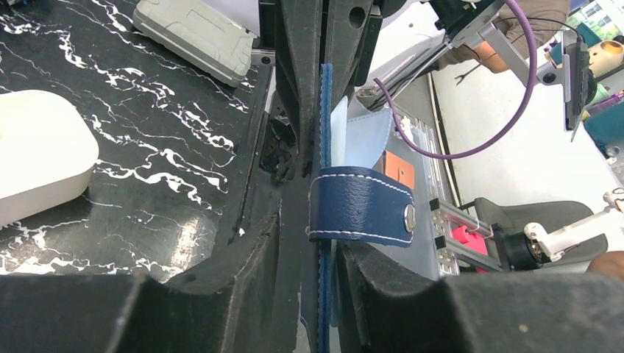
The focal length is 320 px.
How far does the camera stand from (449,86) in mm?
3273

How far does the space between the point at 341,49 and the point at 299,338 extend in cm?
43.2

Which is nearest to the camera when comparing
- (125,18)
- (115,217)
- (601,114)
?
(115,217)

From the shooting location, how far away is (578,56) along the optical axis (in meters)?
0.53

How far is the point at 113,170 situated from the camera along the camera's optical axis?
417 millimetres

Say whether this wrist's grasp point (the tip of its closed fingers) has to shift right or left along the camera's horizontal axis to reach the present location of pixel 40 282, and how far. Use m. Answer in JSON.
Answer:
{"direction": "left", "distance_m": 0.026}

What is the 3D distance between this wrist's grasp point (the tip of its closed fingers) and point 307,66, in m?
0.07

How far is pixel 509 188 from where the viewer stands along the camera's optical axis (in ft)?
7.49

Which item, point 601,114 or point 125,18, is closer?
point 125,18

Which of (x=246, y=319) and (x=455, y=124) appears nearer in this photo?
(x=246, y=319)

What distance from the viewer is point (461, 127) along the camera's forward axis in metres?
2.90

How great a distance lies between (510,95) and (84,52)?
2.99m

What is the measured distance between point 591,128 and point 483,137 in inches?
27.65

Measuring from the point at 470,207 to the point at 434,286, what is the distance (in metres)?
2.17

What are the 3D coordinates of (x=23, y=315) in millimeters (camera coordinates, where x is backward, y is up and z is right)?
(-31, -13, -28)

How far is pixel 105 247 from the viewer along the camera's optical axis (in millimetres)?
375

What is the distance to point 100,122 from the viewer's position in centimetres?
43.3

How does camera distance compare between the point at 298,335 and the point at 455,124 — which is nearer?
the point at 298,335

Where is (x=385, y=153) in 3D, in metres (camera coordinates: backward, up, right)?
(-0.794, 0.065, 0.199)

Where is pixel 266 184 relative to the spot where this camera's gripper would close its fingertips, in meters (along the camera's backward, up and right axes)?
(-0.409, 0.010, -0.067)

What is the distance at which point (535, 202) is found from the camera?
208.2 cm

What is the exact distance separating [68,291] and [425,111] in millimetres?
3475

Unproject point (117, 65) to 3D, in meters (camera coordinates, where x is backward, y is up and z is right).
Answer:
(-0.484, 0.175, -0.290)

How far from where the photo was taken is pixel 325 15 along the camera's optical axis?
157 mm

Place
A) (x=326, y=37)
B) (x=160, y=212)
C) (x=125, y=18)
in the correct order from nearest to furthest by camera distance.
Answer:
(x=326, y=37)
(x=160, y=212)
(x=125, y=18)

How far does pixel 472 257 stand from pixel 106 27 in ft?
3.04

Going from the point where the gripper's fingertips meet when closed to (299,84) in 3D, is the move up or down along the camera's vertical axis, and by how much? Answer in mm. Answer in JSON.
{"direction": "up", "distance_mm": 65}
